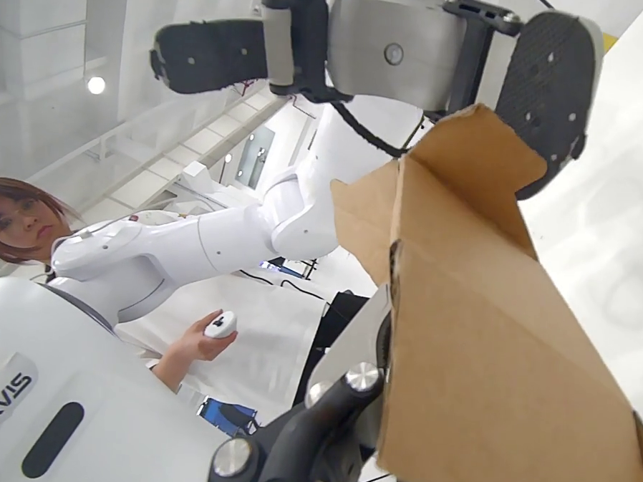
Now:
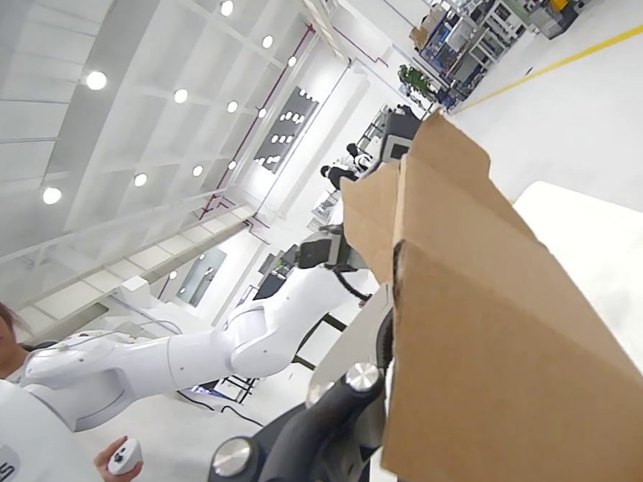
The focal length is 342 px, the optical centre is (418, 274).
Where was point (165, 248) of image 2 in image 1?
[215, 130]
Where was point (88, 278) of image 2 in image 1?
[151, 166]
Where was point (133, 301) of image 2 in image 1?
[197, 186]
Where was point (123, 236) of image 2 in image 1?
[174, 121]
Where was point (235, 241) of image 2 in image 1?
[280, 117]
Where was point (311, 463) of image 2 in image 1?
on the gripper
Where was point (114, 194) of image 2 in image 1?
[154, 76]
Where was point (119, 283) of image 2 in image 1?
[181, 170]
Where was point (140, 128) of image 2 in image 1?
out of view
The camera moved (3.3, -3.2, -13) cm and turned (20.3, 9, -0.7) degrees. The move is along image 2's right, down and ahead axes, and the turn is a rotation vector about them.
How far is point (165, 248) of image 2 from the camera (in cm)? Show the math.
In image 1: (215, 130)
Lens distortion: too large to triangulate
Depth: about 577.5 cm
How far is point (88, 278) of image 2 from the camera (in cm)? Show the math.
In image 1: (151, 166)
Lens distortion: too large to triangulate
Depth: about 474.1 cm
